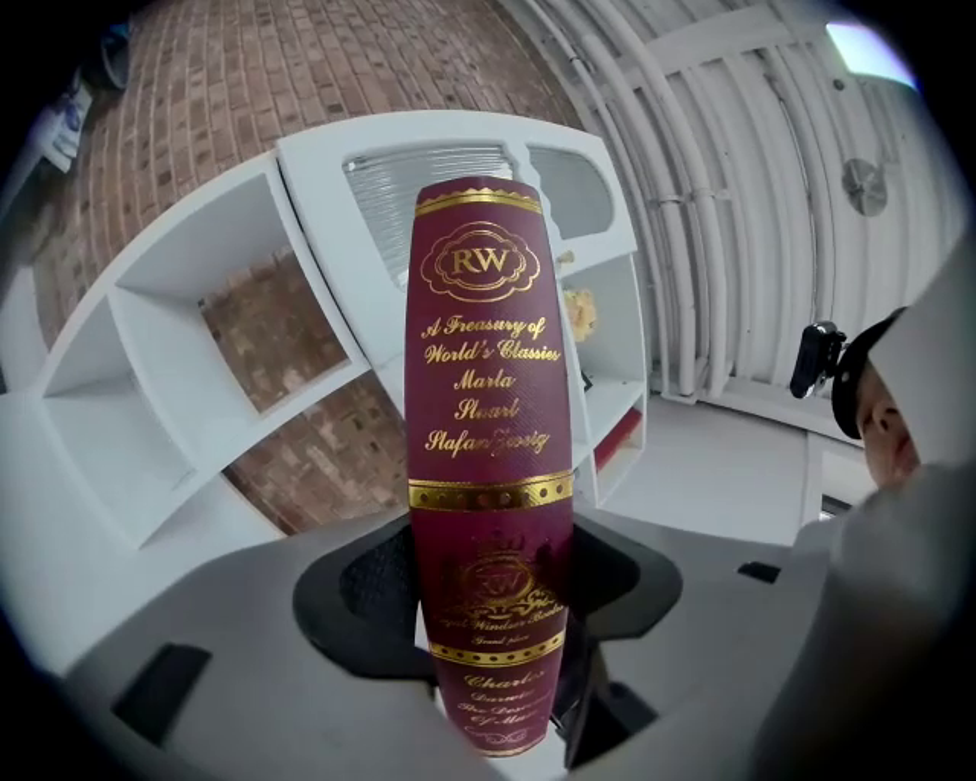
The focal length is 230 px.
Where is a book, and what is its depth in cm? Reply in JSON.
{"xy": [490, 459], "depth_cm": 7.0}
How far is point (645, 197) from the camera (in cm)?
75.3
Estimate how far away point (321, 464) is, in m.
0.489
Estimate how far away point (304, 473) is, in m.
0.468
